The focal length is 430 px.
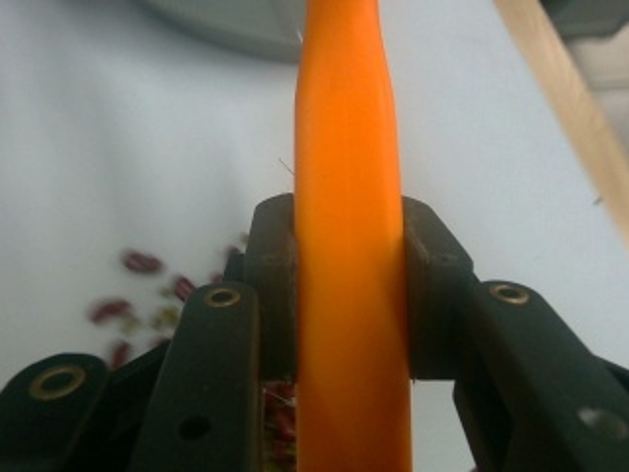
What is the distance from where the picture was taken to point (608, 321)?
0.934 ft

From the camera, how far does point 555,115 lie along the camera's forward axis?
34.7cm

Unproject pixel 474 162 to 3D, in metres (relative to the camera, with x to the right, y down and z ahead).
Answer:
(0.107, -0.049, 0.287)

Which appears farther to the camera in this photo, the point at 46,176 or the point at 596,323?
the point at 596,323

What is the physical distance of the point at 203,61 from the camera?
0.760 feet

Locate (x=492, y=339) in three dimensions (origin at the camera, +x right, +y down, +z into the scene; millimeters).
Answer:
(26, 15, 62)

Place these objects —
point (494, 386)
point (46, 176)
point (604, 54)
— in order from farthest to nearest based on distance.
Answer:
point (604, 54) > point (46, 176) > point (494, 386)

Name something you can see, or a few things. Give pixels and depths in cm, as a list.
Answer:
- handle (348, 244): 7.0 cm

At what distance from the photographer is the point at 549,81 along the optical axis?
1.224 ft

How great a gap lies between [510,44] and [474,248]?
0.20 metres

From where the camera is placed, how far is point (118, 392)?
64 millimetres

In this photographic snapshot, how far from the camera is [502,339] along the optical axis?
60mm

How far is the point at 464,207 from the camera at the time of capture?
0.27 metres

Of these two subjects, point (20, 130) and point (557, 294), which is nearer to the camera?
point (20, 130)

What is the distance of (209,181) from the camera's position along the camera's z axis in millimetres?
210

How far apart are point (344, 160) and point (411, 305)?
2.7 cm
